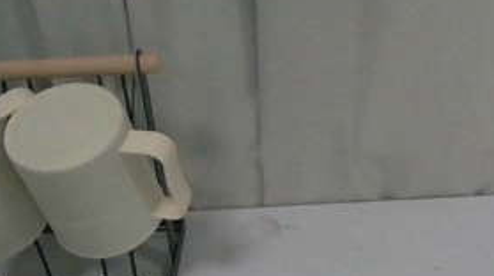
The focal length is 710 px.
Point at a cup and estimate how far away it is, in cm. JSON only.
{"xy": [78, 156], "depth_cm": 41.9}
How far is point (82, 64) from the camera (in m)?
0.485
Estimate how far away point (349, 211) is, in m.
0.649
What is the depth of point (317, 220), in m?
0.637
